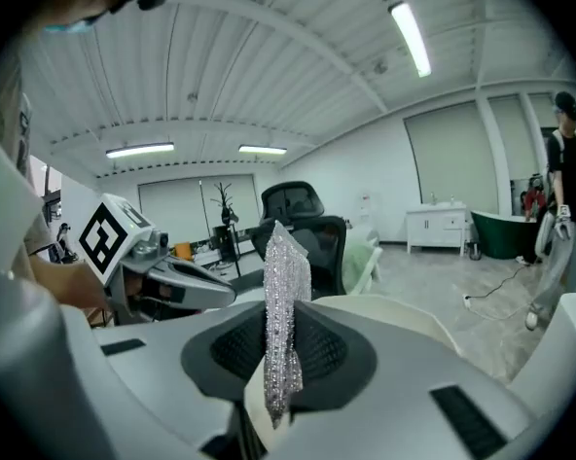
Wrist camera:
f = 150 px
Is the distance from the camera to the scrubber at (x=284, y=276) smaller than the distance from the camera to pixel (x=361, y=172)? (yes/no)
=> yes
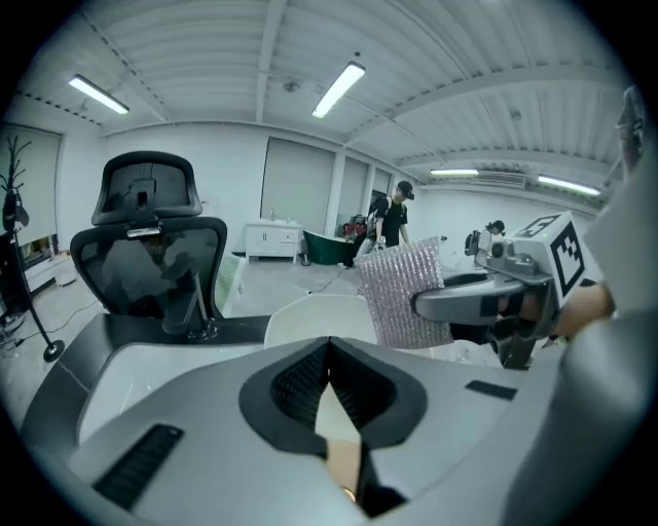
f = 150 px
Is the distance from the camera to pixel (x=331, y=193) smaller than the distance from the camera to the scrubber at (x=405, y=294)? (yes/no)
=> no
